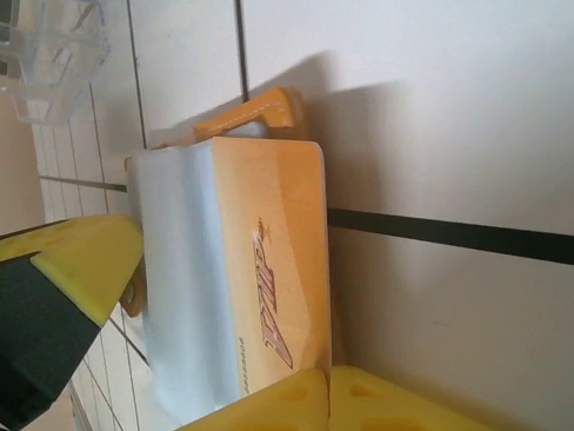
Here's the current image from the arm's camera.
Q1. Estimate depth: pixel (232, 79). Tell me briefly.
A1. In this image, the depth of pixel (232, 79) is roughly 132mm.

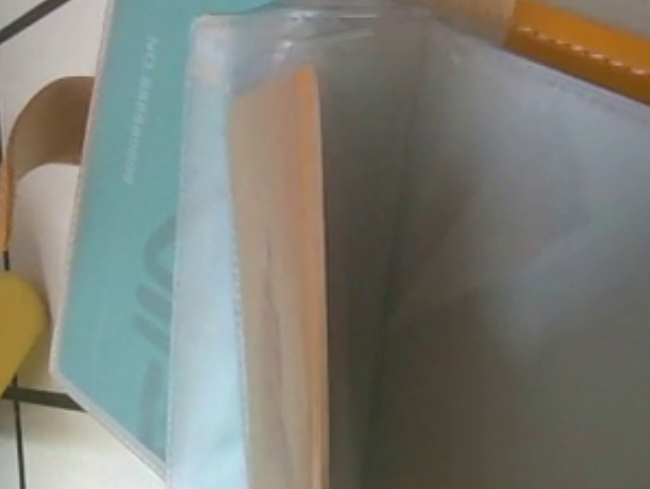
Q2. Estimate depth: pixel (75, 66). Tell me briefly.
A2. In this image, the depth of pixel (75, 66) is roughly 206mm.

